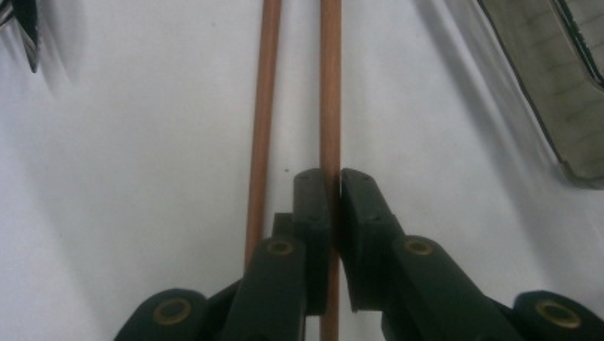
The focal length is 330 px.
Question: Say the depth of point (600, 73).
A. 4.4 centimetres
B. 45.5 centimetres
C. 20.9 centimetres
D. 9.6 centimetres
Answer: D. 9.6 centimetres

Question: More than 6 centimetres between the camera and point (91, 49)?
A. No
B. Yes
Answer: B. Yes

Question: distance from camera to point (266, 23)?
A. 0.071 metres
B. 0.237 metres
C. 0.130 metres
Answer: C. 0.130 metres

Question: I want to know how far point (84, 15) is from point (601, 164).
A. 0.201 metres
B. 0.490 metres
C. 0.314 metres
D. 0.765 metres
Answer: A. 0.201 metres

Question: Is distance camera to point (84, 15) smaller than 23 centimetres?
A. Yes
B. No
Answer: A. Yes

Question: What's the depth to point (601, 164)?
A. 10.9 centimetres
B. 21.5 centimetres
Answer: A. 10.9 centimetres

